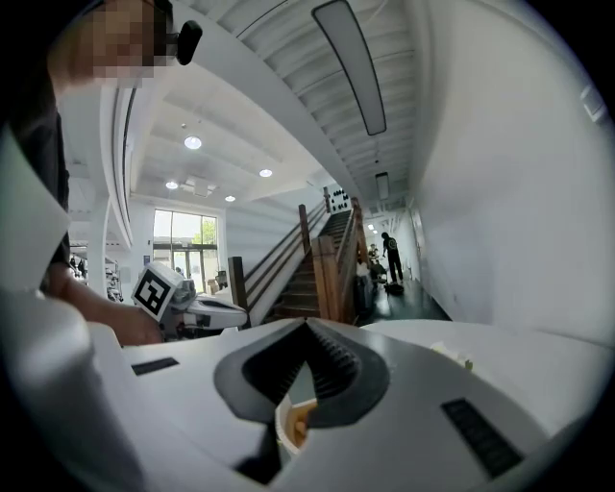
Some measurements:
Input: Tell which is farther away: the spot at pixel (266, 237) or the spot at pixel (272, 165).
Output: Looks like the spot at pixel (272, 165).
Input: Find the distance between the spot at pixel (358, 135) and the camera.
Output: Its depth is about 1.55m.
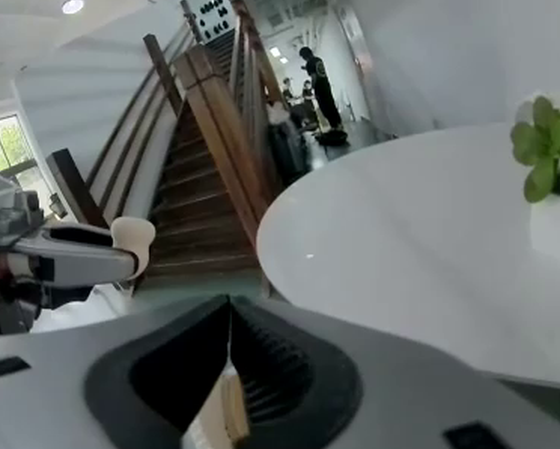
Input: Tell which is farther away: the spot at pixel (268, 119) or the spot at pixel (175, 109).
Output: Looks like the spot at pixel (175, 109).
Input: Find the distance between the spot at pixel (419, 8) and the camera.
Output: Its depth is about 0.94m.
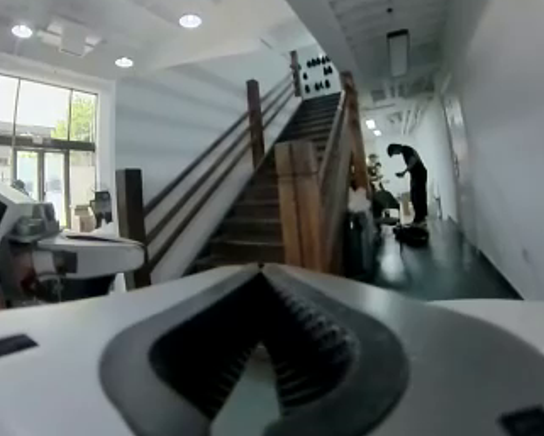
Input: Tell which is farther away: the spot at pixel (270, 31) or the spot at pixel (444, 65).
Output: Looks like the spot at pixel (270, 31).
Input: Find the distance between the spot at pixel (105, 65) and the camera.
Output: Its depth is about 5.20m.
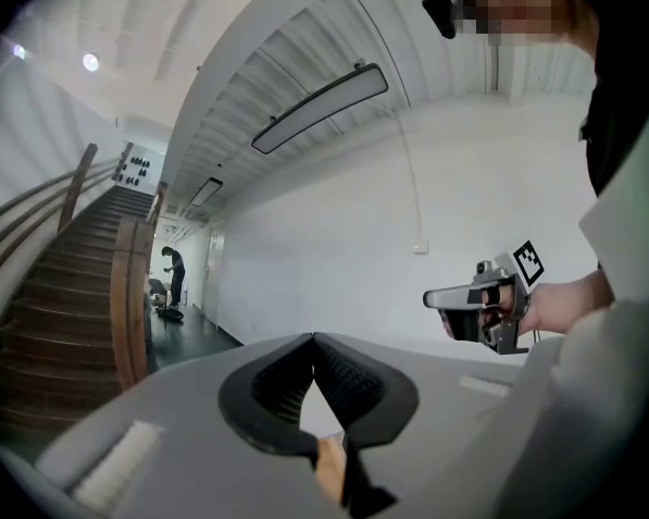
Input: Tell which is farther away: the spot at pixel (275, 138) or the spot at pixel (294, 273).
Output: Looks like the spot at pixel (294, 273).
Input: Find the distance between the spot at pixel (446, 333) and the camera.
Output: Its depth is about 0.83m.
